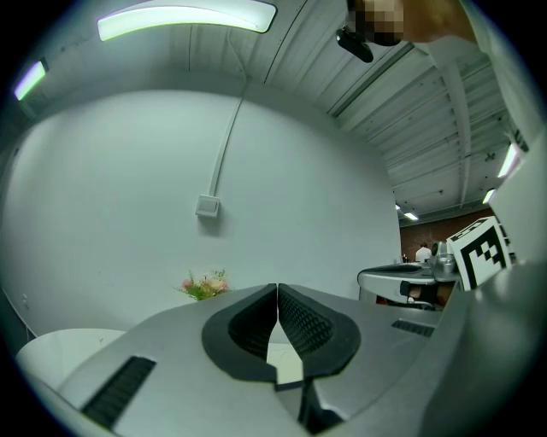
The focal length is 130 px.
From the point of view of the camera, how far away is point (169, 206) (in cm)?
46.0

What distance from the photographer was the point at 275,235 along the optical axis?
0.619 m

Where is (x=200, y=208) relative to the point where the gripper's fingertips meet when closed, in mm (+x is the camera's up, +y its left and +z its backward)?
(98, 306, -363)

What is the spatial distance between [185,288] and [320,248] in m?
0.663

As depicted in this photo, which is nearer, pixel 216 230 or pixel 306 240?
pixel 216 230

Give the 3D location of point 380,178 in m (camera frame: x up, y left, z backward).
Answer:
(0.490, -1.255, -1.250)

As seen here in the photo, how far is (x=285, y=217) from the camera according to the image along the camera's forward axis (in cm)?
65.9

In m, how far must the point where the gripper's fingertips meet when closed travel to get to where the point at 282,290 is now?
0.014

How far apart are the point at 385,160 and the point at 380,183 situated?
0.897 m

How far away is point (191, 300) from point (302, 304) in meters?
0.575

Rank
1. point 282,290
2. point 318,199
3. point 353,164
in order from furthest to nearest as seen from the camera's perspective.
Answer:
1. point 353,164
2. point 318,199
3. point 282,290

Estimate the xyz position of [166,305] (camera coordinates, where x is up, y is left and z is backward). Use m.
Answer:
(-0.354, 0.445, -0.375)

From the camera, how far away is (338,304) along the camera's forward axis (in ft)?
0.215

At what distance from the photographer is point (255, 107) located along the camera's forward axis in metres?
0.742

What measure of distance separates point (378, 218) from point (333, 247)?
70.5cm

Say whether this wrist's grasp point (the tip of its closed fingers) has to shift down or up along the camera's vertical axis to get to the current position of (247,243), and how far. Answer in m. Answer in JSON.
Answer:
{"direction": "down", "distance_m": 0.053}

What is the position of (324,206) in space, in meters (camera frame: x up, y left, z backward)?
(0.080, -0.307, -0.776)

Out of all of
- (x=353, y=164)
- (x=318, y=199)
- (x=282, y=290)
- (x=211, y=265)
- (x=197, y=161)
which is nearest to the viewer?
(x=282, y=290)

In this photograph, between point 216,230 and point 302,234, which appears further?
point 302,234

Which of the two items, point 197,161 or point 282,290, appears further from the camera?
point 197,161

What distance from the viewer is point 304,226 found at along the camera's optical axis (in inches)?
27.25

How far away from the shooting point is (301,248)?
658 mm

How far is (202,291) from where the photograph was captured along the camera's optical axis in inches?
14.24

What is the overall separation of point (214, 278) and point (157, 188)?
46.7 cm

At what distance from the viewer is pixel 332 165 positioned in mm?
904

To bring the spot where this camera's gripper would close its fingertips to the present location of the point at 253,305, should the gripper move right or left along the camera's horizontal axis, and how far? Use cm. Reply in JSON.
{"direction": "left", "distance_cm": 2.2}

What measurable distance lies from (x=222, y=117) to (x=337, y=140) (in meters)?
0.981
